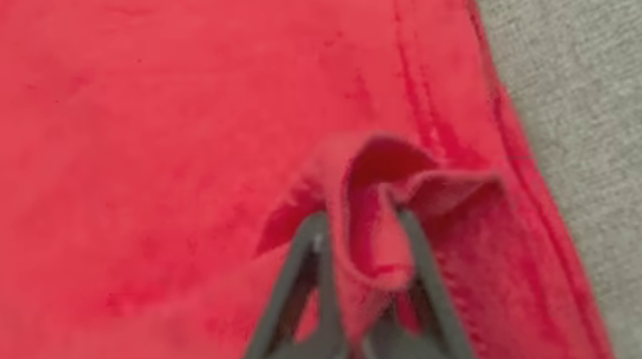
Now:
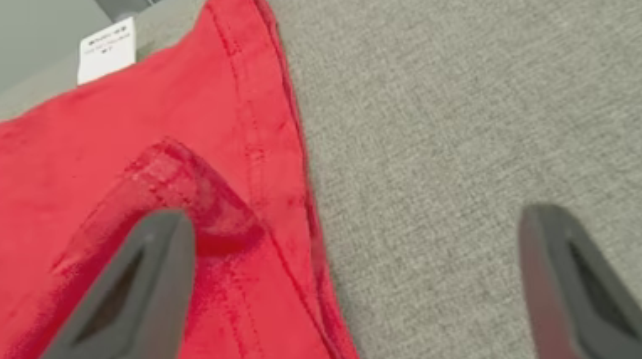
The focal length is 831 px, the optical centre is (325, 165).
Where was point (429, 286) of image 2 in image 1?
out of view
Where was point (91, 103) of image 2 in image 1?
out of view
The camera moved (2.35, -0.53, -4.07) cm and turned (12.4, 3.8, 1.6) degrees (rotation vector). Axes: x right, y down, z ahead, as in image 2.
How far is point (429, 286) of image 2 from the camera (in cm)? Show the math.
Same point in image 1: out of view, so can't triangulate
Depth by eye ~ 19.2 cm
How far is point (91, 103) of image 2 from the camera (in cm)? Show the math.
Same point in image 1: out of view, so can't triangulate
Depth by eye ~ 31.3 cm
